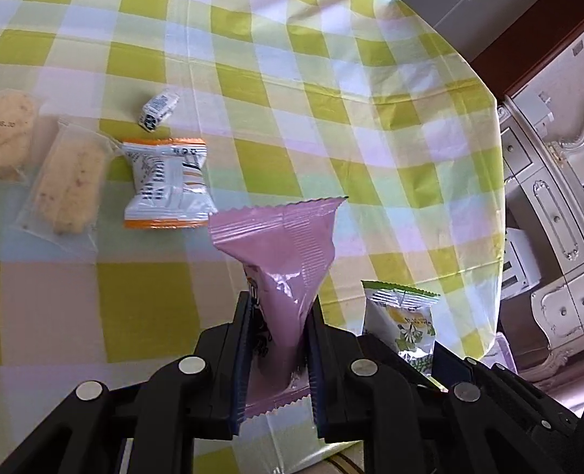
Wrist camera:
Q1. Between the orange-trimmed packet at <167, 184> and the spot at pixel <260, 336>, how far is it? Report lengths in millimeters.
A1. 114mm

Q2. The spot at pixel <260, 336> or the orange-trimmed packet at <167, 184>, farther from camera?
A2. The orange-trimmed packet at <167, 184> sits farther back.

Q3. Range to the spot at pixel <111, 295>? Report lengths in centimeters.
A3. Maybe 15.9cm.

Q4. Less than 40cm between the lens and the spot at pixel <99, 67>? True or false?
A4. true

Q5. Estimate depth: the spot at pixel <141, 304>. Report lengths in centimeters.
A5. The spot at pixel <141, 304> sits about 16.7cm away.

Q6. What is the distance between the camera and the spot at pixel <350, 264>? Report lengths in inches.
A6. Depth: 11.1in.

